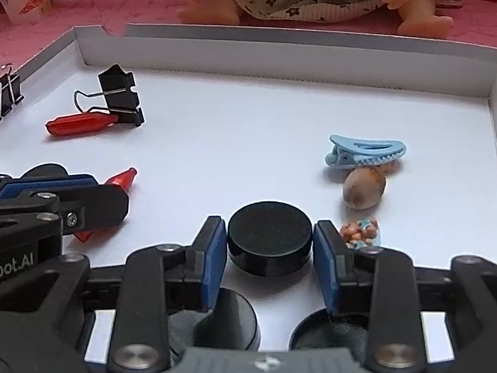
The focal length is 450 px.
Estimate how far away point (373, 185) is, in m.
0.191
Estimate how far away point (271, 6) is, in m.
0.372
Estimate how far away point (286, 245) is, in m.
0.151
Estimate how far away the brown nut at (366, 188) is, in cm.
19.9
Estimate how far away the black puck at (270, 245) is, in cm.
16.6
